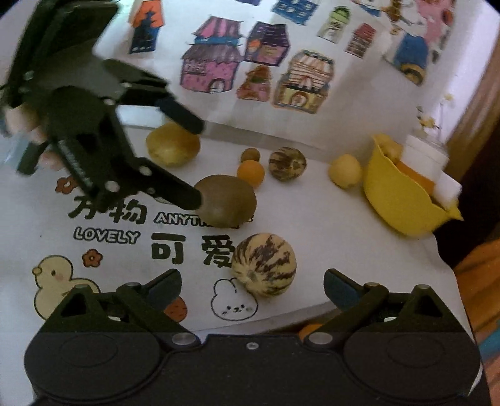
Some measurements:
**Does dragging the large yellow-green fruit at (171, 146) rightward take it away from the middle of the image?**
no

**Would the large yellow-green fruit at (171, 146) get closer to the centre if the camera's view shifted left?**
yes

**Zoomed in at the bottom of this image and scrolling up, which of the large yellow-green fruit at (171, 146) or the striped pale melon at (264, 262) comes into view first?**
the striped pale melon

